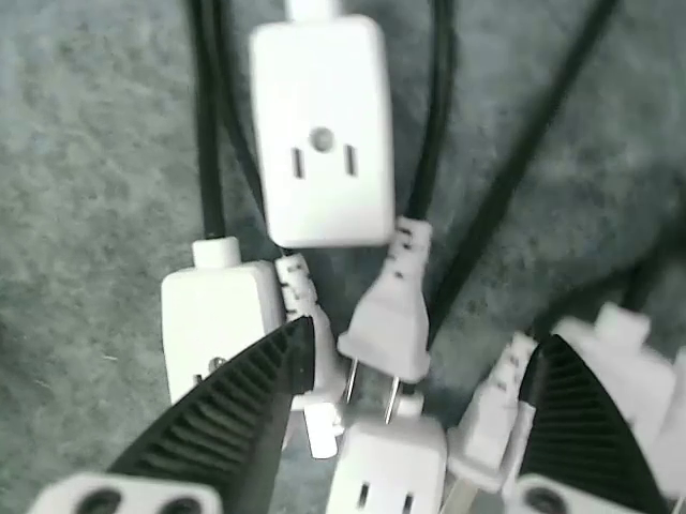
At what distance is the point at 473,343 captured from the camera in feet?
0.453

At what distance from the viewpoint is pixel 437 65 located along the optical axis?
0.402ft

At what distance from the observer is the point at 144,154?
5.23 inches

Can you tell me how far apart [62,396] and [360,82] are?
0.129m

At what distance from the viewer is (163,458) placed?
79mm

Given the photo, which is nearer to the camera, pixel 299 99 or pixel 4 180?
pixel 299 99

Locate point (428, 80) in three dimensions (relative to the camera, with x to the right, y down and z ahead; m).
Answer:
(0.019, -0.046, 0.125)

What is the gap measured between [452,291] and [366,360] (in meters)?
0.030

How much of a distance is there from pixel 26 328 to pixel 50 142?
0.056m

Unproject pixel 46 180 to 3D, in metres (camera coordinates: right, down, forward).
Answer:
(-0.086, -0.022, 0.136)

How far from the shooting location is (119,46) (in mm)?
128

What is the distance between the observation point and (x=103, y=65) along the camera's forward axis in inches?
5.09

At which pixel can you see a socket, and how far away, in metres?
(381, 475), 0.127 metres

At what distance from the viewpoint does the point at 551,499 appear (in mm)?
75

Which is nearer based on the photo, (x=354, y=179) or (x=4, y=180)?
(x=354, y=179)

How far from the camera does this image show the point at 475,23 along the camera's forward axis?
0.398 feet

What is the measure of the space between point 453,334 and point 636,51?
0.086 metres

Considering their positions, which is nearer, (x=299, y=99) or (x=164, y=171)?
(x=299, y=99)

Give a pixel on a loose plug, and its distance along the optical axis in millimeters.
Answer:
(386, 322), 122 millimeters
